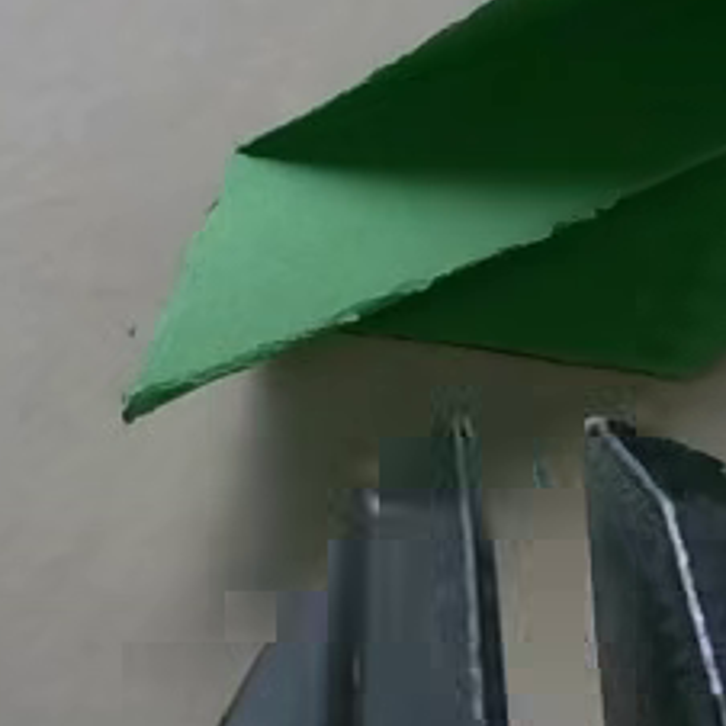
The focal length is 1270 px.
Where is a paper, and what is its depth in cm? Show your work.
Pixel: (592, 181)
Edges: (471, 14), (694, 372)
Apparent span = √((694 - 471)² + (372 - 14)²) = 422 px
Actual span ≈ 6.0 cm
Distance from the camera = focal length × actual span / apparent span = 1270 × 6.0 / 422 = 18.1 cm
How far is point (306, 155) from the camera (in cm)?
16.6
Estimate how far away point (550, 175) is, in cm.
17.1
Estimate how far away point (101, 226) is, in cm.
17.7
